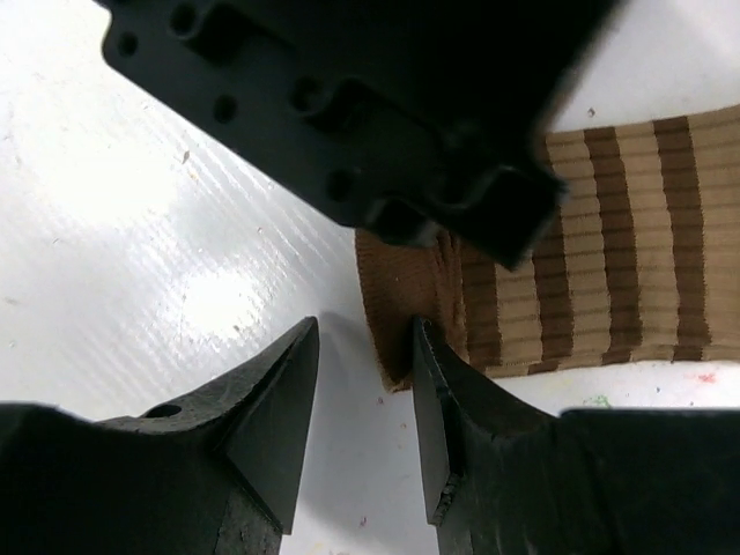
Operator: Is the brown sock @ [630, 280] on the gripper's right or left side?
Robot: Right
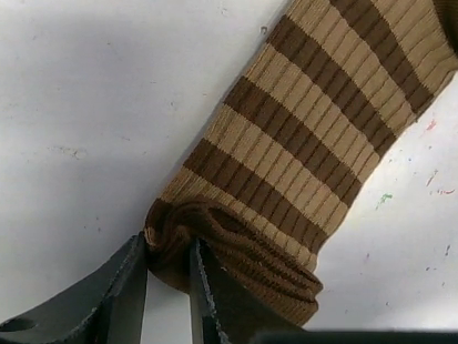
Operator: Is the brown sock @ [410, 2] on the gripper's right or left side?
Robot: Right
